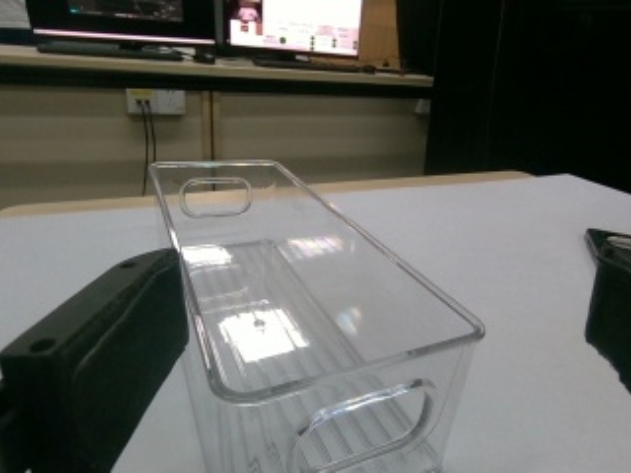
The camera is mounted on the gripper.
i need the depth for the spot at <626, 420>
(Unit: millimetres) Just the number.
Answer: 212
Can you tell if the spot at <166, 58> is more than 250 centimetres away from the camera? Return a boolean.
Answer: false
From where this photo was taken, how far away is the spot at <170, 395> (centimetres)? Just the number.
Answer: 22.5
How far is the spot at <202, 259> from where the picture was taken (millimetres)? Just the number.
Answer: 353
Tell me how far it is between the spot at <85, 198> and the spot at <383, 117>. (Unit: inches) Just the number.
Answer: 47.1
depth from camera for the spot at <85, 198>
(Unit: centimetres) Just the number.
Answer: 142.3
